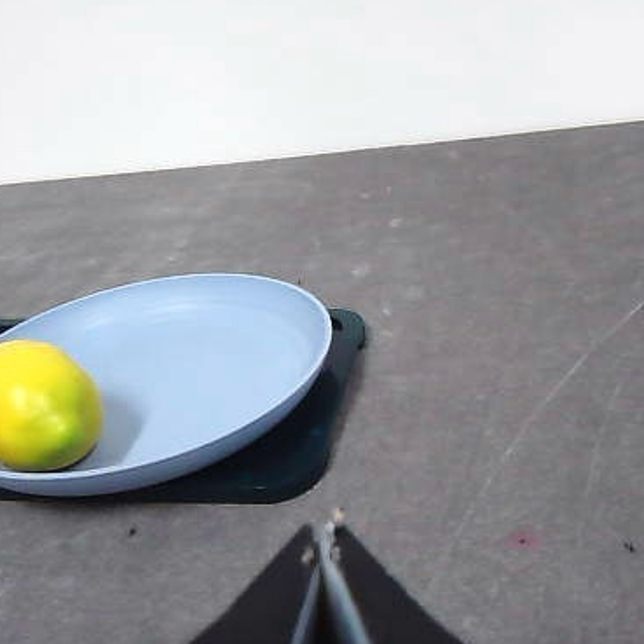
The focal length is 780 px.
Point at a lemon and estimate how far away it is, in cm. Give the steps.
Location: (32, 409)
Edges: (30, 341), (30, 470)
Apparent size = 470 - 341 = 129 px
Actual size ≈ 5.8 cm
Distance from the camera = focal length · actual size / apparent size = 780 · 5.8 / 129 = 35.1 cm
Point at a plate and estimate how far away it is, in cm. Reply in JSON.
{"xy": [198, 360], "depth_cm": 42.7}
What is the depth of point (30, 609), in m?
0.305
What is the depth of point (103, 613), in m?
0.298
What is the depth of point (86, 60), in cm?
75.5
